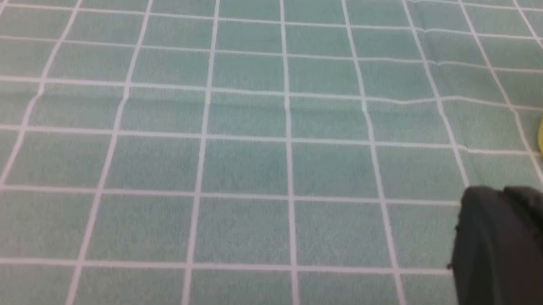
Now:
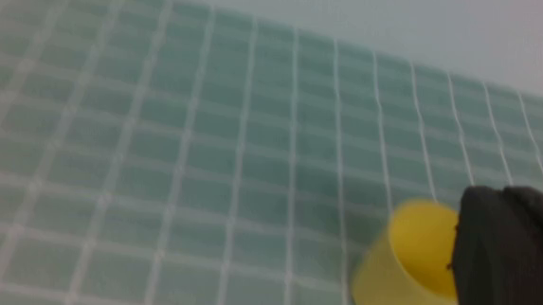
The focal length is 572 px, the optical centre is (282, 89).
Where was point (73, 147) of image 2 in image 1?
[159, 50]
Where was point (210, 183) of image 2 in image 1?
[327, 66]
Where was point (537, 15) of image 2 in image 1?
out of view
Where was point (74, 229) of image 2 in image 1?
[183, 127]
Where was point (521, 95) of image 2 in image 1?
out of view
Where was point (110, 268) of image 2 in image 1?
[236, 160]
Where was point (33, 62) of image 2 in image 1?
out of view
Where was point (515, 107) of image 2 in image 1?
out of view
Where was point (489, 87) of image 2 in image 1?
out of view
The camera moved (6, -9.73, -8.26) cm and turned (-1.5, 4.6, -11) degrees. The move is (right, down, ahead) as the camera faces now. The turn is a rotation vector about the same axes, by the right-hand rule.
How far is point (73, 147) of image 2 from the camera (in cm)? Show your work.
Same point in image 1: (159, 50)
Lens distortion: small
Without the rotation = (159, 50) rotated by (1.5, -4.6, 11) degrees = (121, 6)
Disparity in y = 6 - 147 = -141 px
Pixels from centre = 6 - 89 = -83 px
Depth = (focal length × move down - pixels from centre × move ahead) / disparity = (572 × (-9.73) - (-83) × (-8.26)) / (-141) = (-5565.56 - 685.58) / (-141) = -6251.14 / (-141) = 44.3 cm
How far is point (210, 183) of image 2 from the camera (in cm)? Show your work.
Same point in image 1: (327, 66)
Lens distortion: small
Without the rotation = (327, 66) rotated by (1.5, -4.6, 11) degrees = (286, 56)
Disparity in y = 56 - 183 = -127 px
Pixels from centre = 56 - 89 = -33 px
Depth = (focal length × move down - pixels from centre × move ahead) / disparity = (572 × (-9.73) - (-33) × (-8.26)) / (-127) = (-5565.56 - 272.58) / (-127) = -5838.14 / (-127) = 46.0 cm
